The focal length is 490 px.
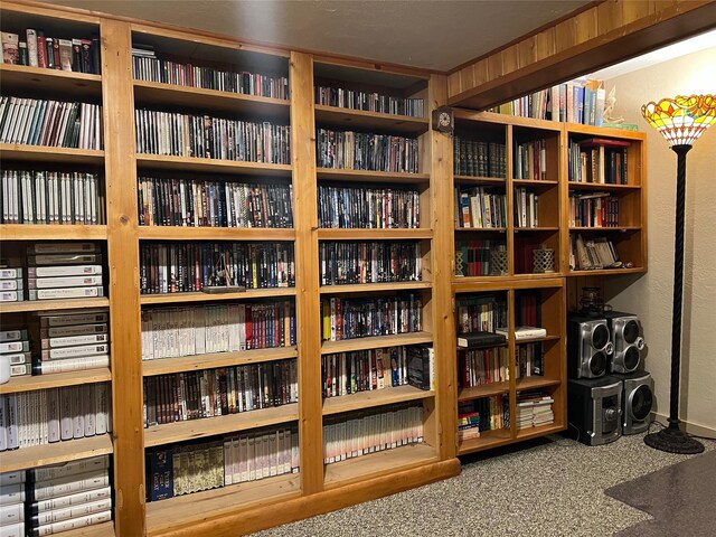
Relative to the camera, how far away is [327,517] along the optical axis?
95.5 inches

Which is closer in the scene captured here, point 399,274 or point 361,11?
point 361,11

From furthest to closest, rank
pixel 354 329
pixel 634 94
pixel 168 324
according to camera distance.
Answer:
pixel 634 94, pixel 354 329, pixel 168 324

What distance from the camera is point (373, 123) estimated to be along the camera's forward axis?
2.77 metres

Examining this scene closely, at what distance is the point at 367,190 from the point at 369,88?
67 centimetres

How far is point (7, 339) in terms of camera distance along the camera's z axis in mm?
2031

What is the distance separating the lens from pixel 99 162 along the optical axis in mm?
2195

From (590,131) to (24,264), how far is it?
3440mm

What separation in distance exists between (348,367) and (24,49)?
209 cm

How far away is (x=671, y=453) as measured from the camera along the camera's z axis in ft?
10.1

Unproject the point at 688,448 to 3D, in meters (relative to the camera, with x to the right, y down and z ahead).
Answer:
(2.10, 1.14, 3.09)

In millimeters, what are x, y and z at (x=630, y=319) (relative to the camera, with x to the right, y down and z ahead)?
(1954, 365, 3494)

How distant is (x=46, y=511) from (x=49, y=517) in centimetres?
3

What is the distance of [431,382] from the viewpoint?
2773 mm

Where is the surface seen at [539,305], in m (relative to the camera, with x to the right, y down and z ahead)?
(1.27, 0.26, 3.40)

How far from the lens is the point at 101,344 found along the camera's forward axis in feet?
7.14

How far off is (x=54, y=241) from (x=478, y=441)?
8.36 ft

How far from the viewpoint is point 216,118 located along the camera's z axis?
8.16 feet

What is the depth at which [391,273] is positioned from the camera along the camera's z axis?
2824 millimetres

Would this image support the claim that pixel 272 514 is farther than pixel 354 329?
No

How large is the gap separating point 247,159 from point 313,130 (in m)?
0.36

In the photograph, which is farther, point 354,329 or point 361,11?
point 354,329

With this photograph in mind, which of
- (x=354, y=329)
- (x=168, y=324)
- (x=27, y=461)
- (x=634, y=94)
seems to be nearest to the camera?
(x=27, y=461)
